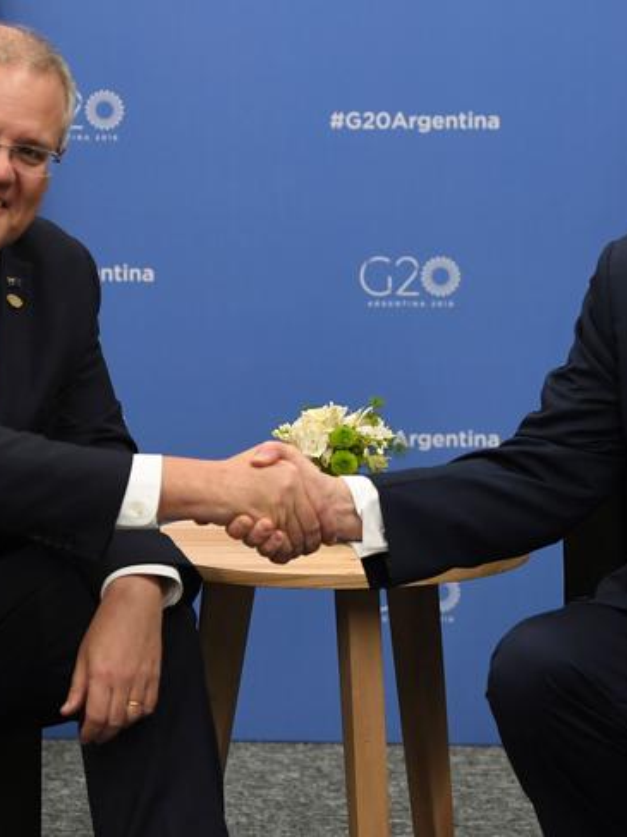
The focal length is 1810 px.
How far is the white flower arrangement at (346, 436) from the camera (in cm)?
311.9
